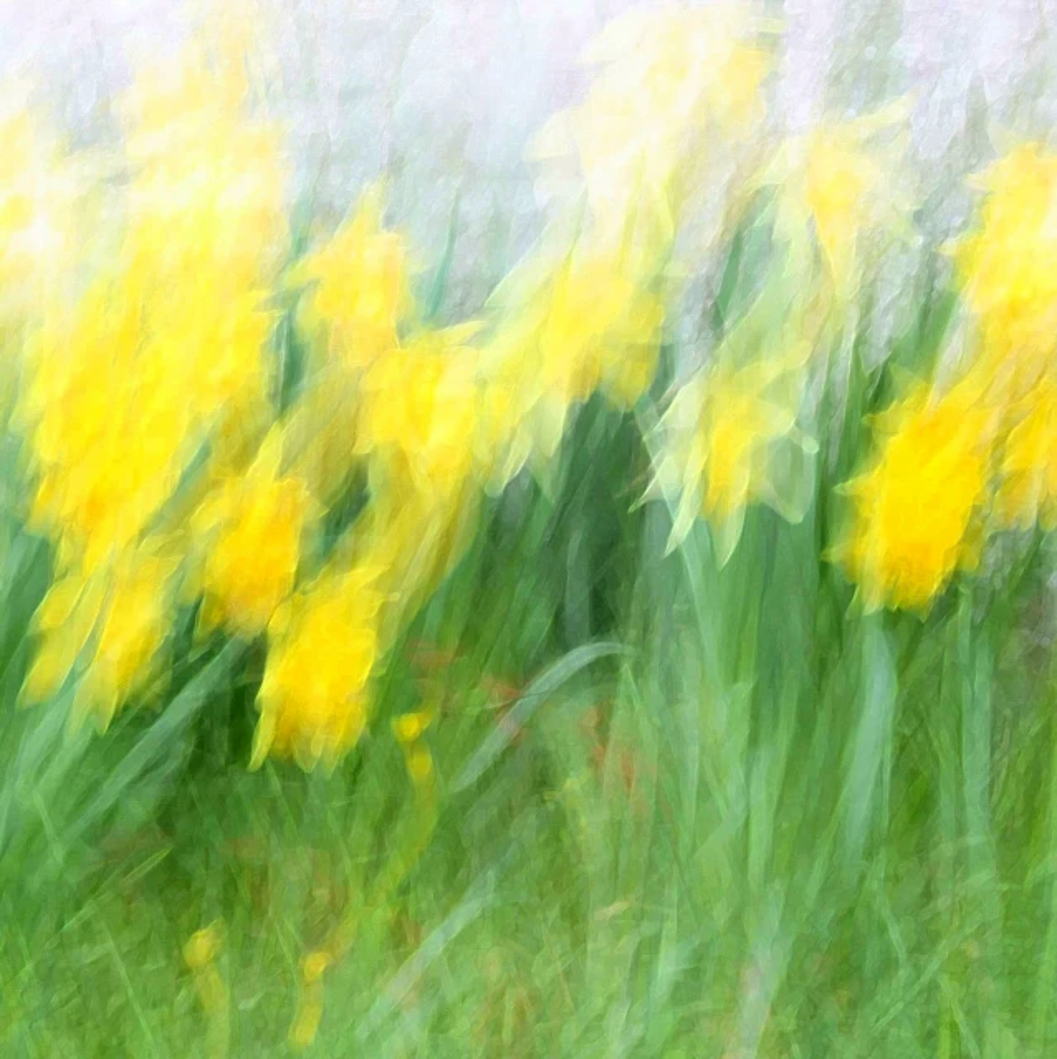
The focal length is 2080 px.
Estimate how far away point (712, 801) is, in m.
0.804
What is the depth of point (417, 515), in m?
0.828
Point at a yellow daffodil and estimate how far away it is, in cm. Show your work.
Pixel: (920, 497)
Edge pixels: (885, 604), (960, 383)
Apparent size = √((960 − 885)² + (604 − 383)²) = 233 px
True size ≈ 9.0 cm
Depth = focal length × true size ÷ apparent size = 2080 × 9.0 ÷ 233 = 80.3 cm
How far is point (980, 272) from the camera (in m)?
0.810
